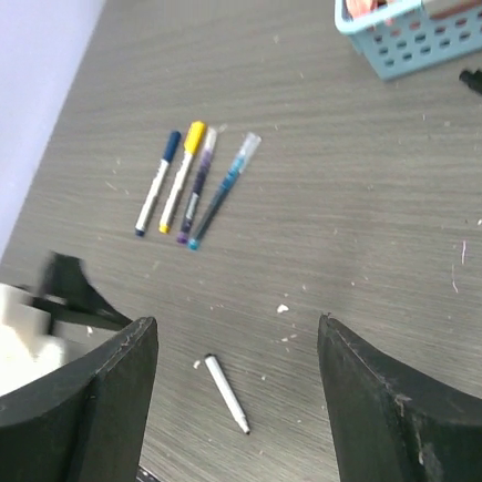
Projected onto the approach axis, the distance from the fingertips to the yellow-topped pen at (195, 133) comes to 14.9 in.
Projected onto the approach axis, the distance from the fingertips to the black cap at (481, 82) comes to 9.5 in.
Projected onto the approach axis, the distance from the fingertips to the basket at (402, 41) comes to 11.0 in.
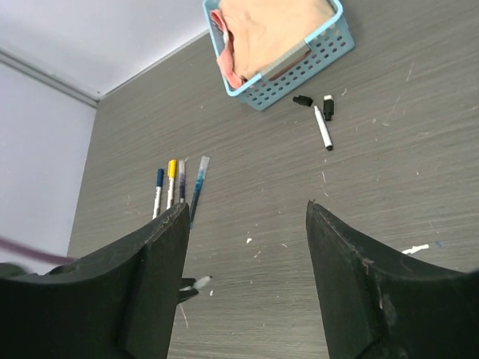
Projected onto the approach axis, the distance from the fingertips to the basket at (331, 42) comes to 14.2 in.
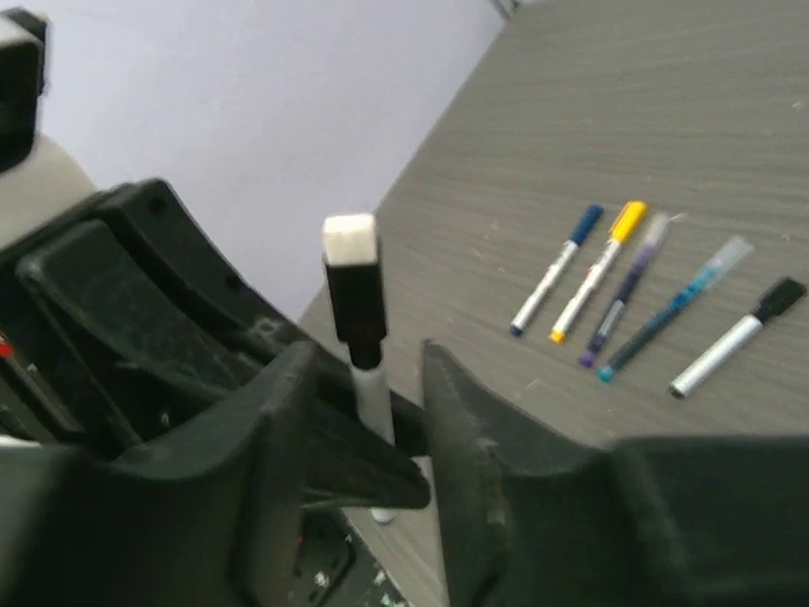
Projected onto the approach axis, the distance from the fingertips to the black cap comes to 5.1 in.
